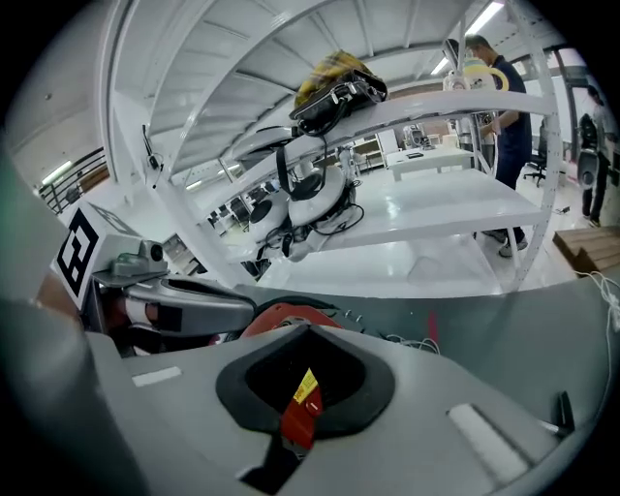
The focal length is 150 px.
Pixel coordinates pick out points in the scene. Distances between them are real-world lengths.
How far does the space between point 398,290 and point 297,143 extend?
33.48 inches

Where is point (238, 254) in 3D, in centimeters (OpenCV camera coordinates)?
(-54.4, 1.8, 104.6)

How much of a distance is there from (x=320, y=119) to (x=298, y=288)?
3.436ft

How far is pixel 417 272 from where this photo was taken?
77.1 centimetres

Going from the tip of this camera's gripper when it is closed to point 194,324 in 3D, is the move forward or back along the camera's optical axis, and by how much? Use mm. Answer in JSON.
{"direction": "back", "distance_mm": 22}

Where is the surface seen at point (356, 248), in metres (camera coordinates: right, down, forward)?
(0.400, -0.029, 1.223)

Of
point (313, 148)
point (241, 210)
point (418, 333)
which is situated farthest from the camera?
point (241, 210)

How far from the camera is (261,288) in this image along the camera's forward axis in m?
1.139

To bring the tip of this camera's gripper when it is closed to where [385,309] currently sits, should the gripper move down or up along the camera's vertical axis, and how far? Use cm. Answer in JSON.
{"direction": "down", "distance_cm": 21.2}

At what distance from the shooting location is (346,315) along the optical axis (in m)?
0.323

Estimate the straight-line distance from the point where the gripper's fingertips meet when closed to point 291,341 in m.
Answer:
0.024

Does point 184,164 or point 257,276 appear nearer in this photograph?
point 184,164

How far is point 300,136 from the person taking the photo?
1.293ft

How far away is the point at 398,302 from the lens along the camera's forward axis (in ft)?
1.958

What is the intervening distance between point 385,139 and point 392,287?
194.96 inches

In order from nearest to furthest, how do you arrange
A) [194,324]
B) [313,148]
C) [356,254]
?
[194,324], [313,148], [356,254]

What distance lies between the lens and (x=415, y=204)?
522mm

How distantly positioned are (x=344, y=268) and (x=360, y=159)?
4493 mm

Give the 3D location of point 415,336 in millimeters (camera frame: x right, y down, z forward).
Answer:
(408, 331, 452)

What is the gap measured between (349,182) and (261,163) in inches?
16.73

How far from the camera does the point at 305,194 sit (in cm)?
46.3

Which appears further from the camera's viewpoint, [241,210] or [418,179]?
[241,210]

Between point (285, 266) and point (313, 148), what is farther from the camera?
point (285, 266)

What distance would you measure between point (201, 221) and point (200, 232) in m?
0.140

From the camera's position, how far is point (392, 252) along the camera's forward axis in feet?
3.268

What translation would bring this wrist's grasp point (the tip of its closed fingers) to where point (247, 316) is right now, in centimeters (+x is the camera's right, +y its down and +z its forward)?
(-4.6, 0.2, 0.6)

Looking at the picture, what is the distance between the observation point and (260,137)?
67.4 cm
